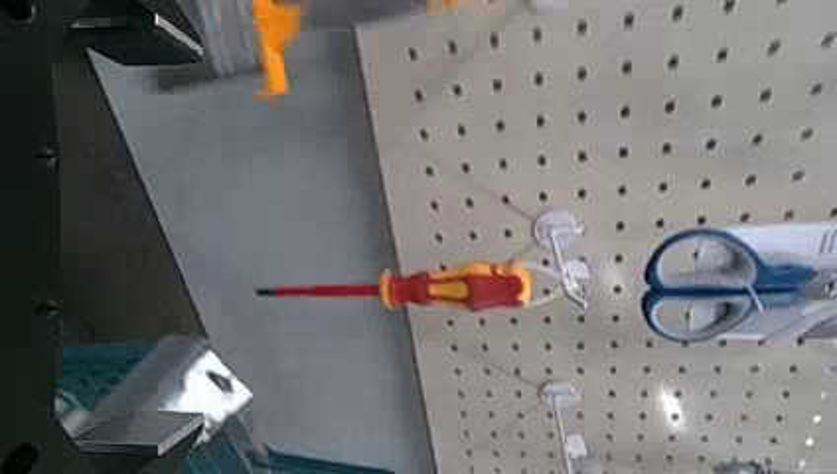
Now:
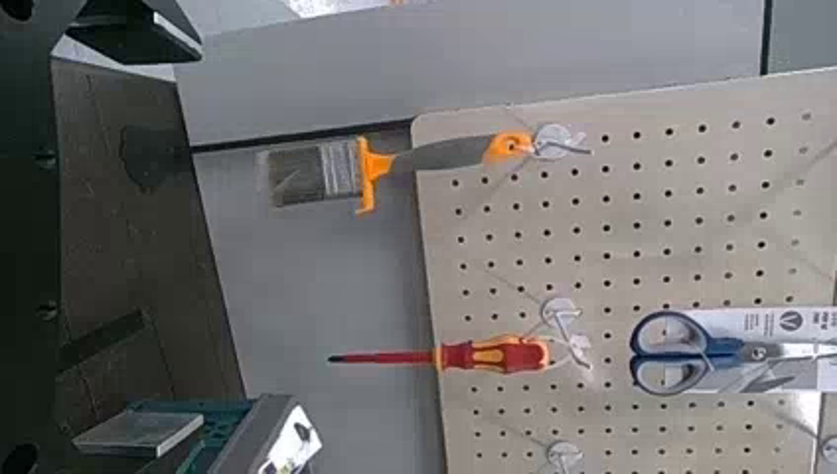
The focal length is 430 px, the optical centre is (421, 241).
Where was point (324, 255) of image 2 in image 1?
[262, 163]
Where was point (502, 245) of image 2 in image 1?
[479, 141]
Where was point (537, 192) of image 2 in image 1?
[528, 62]
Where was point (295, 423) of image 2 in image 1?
[207, 372]
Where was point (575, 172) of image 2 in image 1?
[583, 28]
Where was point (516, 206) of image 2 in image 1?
[497, 84]
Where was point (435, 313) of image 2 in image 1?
[398, 232]
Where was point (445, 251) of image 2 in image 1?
[404, 152]
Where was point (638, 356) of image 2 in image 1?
[654, 291]
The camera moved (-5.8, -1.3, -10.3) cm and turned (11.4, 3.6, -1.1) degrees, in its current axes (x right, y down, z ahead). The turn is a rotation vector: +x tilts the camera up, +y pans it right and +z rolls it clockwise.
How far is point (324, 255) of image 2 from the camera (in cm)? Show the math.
Match in image 1: (262, 163)
Lens distortion: small
Without the rotation = (262, 163) rotated by (-11.4, -3.6, 1.1) degrees = (234, 245)
Shift in x = 234 - 324 = -90 px
Pixels from centre = 234 - 421 = -187 px
Depth = (focal length * move right - pixels from centre * move ahead) / shift = (430 * (-5.8) - (-187) * (-10.3)) / (-90) = (-2494 - 1926.1) / (-90) = -4420.1 / (-90) = 49.1 cm
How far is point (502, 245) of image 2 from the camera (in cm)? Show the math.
Match in image 1: (479, 141)
Lens distortion: small
Without the rotation = (479, 141) rotated by (-11.4, -3.6, 1.1) degrees = (452, 230)
Shift in x = 452 - 502 = -50 px
Pixels from centre = 452 - 421 = 31 px
Depth = (focal length * move right - pixels from centre * move ahead) / shift = (430 * (-5.8) - 31 * (-10.3)) / (-50) = (-2494 - (-319.3)) / (-50) = -2174.7 / (-50) = 43.5 cm
